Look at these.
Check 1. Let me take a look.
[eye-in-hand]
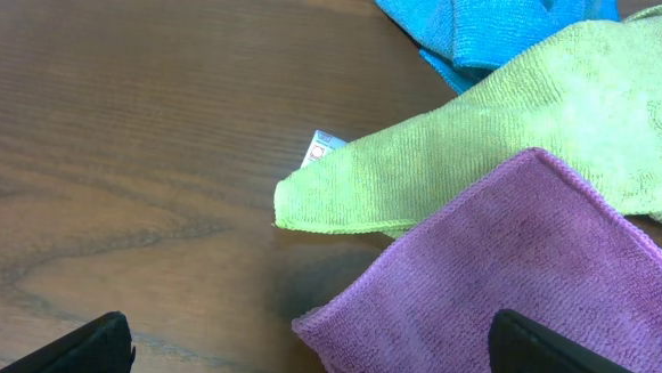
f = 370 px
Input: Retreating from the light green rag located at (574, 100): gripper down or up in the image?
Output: down
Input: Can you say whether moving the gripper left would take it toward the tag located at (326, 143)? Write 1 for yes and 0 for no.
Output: 0
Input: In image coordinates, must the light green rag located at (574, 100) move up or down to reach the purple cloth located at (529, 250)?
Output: down
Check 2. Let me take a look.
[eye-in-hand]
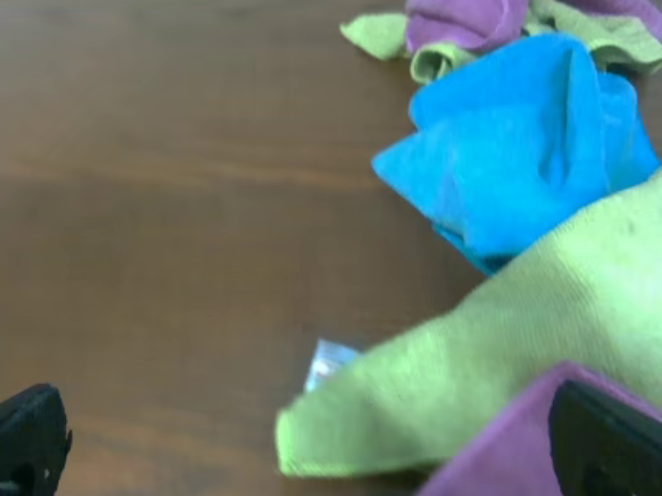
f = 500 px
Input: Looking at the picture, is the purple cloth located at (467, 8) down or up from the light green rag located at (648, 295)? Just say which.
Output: up
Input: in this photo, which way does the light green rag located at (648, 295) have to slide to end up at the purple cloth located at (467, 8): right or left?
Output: left
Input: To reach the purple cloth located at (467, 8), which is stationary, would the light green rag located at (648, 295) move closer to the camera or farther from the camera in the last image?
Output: farther
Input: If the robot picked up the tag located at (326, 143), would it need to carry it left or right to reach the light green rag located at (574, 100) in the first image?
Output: right
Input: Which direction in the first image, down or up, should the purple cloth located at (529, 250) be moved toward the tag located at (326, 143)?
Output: up
